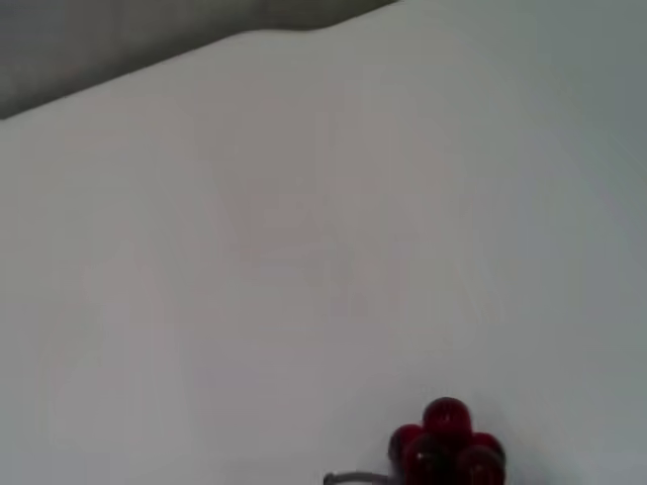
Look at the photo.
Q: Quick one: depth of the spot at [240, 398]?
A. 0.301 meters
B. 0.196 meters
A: A. 0.301 meters
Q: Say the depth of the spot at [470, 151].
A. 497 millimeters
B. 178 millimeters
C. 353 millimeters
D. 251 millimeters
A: C. 353 millimeters
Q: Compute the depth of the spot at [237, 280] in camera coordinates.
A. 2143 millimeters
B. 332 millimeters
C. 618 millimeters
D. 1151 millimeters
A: B. 332 millimeters
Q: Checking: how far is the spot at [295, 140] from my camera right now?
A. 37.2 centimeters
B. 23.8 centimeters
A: A. 37.2 centimeters
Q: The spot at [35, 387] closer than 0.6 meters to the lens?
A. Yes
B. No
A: A. Yes
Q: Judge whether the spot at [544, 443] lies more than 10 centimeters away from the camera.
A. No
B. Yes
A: B. Yes
